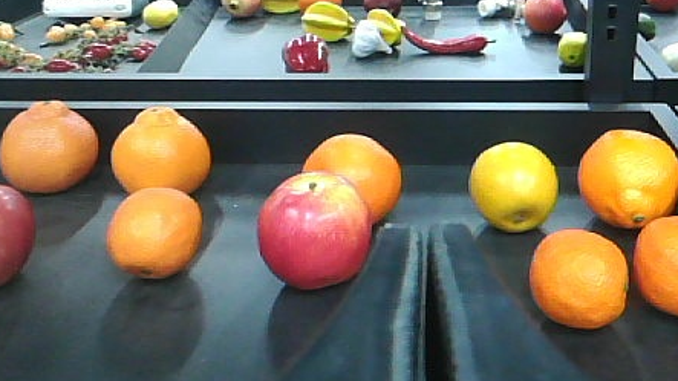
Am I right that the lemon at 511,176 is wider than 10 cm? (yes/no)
no
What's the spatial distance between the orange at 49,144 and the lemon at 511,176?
approximately 47.8 cm
